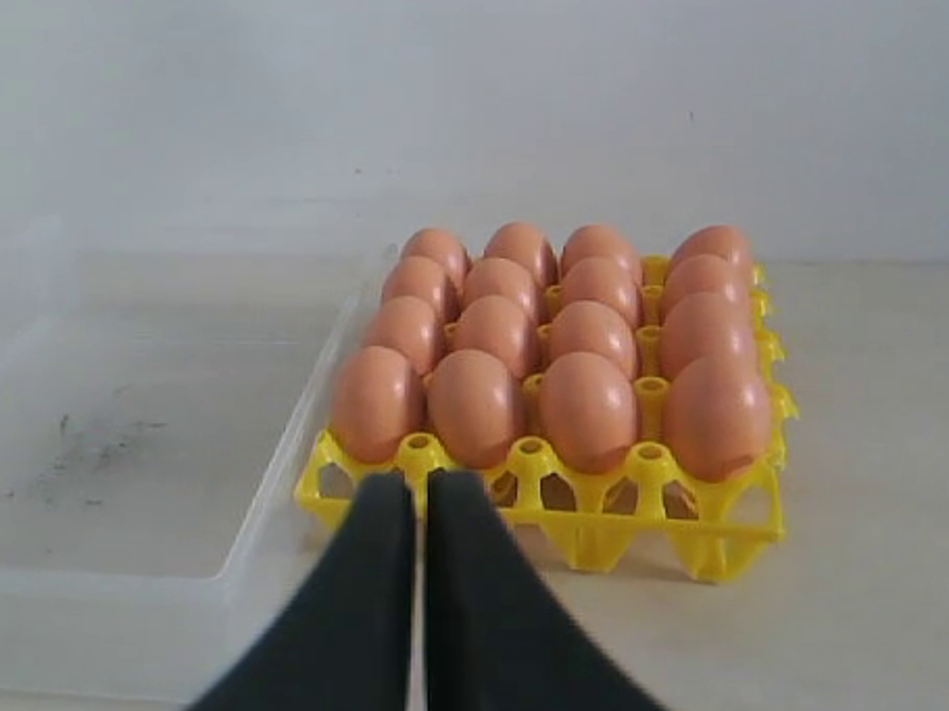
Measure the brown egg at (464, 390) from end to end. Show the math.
Actual size ≈ 5.0 cm
Edge pixels: (443, 358), (505, 452)
Size in the image = √((505 - 443)² + (452 - 358)²) = 113 px
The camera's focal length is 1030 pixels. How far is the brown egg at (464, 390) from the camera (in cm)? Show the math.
Distance from the camera = focal length · actual size / size in the image = 1030 · 5.0 / 113 = 45.6 cm
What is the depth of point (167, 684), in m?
0.377
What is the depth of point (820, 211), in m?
0.652
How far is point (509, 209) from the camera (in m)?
0.700
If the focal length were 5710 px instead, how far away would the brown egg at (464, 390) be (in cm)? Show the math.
Distance from the camera = focal length · actual size / size in the image = 5710 · 5.0 / 113 = 252.7 cm
